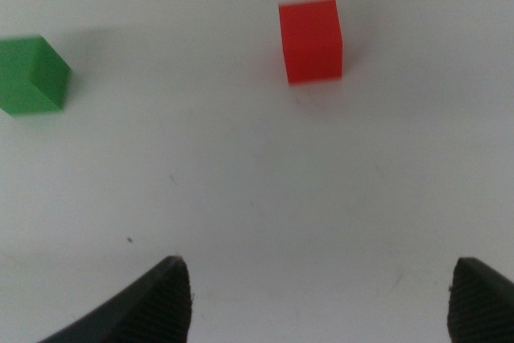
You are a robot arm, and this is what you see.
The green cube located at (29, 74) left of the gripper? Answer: Yes
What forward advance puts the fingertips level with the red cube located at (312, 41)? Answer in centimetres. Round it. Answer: 26 centimetres
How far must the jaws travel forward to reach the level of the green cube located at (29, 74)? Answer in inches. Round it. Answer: 11 inches
